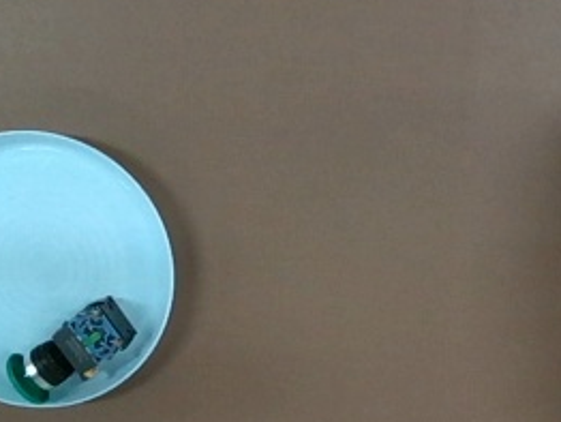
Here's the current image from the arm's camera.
Tell me if the light blue plate located at (7, 245) is nearer to the camera than 9.7 inches. Yes or no?
No.
Is it more than 43 inches from the camera to the spot at pixel (180, 76)? Yes or no?
No.
Find the distance between the light blue plate located at (7, 245) and the spot at pixel (41, 330).
2.5 inches.
i need the depth for the spot at pixel (150, 393)
22.9 inches.
